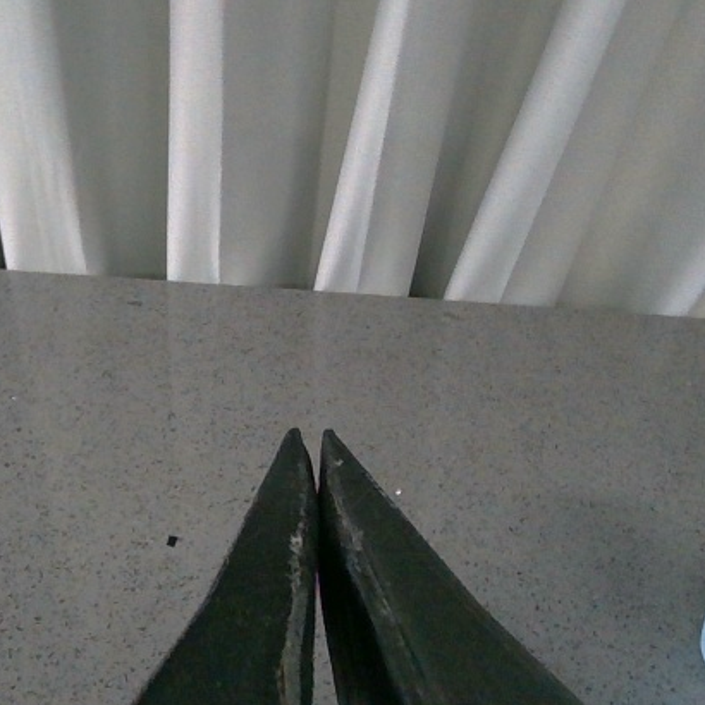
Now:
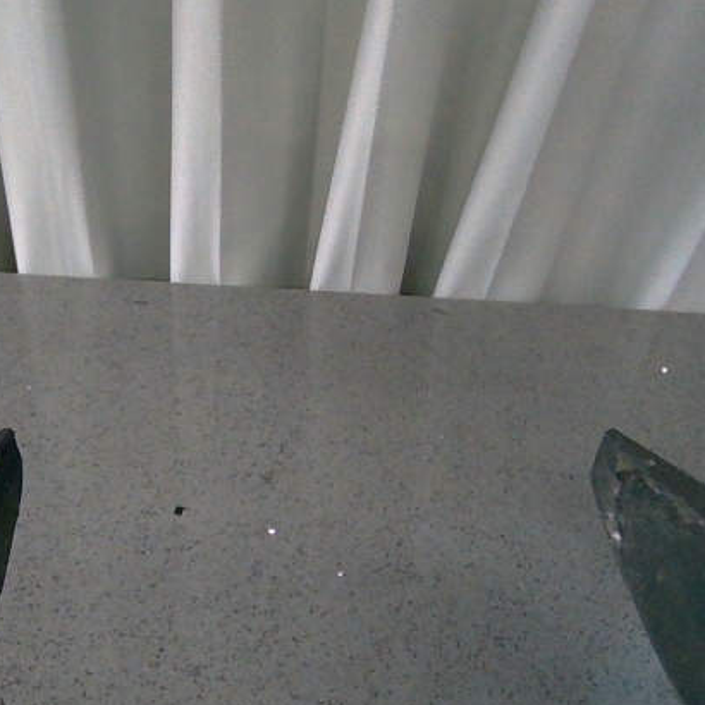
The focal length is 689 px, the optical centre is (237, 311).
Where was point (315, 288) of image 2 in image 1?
[320, 288]
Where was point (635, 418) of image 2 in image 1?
[659, 438]
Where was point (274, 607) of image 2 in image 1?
hidden
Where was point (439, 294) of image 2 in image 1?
[451, 297]
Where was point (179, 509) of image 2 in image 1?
[172, 540]
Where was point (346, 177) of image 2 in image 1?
[355, 174]
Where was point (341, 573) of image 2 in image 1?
hidden
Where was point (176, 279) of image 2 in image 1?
[173, 277]
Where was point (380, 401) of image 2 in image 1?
[388, 417]
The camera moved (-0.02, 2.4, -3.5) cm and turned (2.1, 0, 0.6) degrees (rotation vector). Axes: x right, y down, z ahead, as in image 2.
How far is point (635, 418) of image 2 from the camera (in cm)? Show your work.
Match in image 1: (659, 438)
Lens distortion: small
Corrected for the turn = (659, 438) rotated by (-2.1, 0, -0.6) degrees = (664, 460)
Shift in y = 460 − 418 = 42 px
Pixels from centre = 460 − 311 = 149 px
Depth = (focal length × move down − pixels from centre × move ahead) ÷ shift = (689 × 2.4 − 149 × (-3.5)) ÷ 42 = (1653.6 − (-521.5)) ÷ 42 = 2175.1 ÷ 42 = 51.8 cm
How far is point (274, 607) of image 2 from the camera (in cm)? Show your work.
Match in image 1: hidden, so can't triangulate
Depth ≈ 37.3 cm
